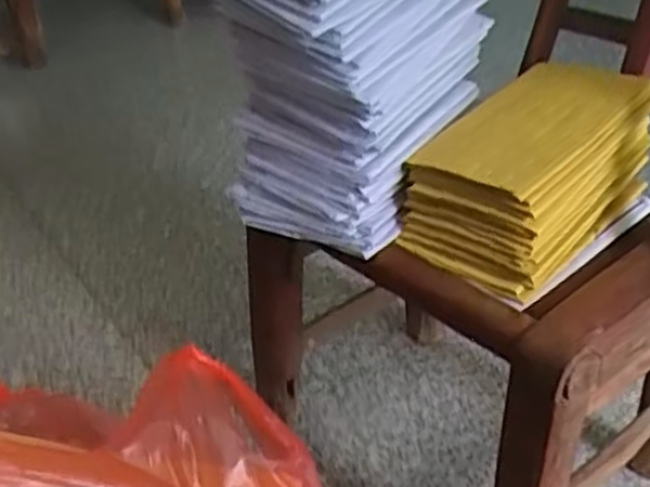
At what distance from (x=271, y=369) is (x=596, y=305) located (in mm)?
404

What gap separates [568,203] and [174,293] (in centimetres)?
56.1

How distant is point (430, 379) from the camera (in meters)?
0.977

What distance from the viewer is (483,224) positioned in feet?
2.094

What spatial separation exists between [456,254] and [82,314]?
634 mm

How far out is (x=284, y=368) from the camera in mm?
891

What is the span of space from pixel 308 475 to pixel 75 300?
0.508m

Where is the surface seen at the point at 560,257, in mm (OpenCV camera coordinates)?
(191, 11, 646)

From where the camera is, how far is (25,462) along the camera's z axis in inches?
23.83

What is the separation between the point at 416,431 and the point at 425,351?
131mm

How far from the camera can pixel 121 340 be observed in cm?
108.5

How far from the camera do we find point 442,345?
1015 millimetres

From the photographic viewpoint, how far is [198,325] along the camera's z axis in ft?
3.381

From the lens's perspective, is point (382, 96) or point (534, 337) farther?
point (382, 96)

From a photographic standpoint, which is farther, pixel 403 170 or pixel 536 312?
pixel 403 170

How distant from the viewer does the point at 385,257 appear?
685mm

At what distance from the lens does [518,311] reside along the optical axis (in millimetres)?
611

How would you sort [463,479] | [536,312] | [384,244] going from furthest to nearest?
[463,479] > [384,244] > [536,312]

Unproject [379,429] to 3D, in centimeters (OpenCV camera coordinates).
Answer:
(6.4, 21.6, 92.8)

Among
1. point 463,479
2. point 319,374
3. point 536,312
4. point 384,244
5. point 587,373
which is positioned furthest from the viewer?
point 319,374

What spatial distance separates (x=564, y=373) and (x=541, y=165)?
0.579 ft

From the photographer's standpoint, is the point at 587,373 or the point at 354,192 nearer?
the point at 587,373

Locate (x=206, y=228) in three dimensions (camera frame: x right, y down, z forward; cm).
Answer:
(-19.4, -2.4, 130.4)
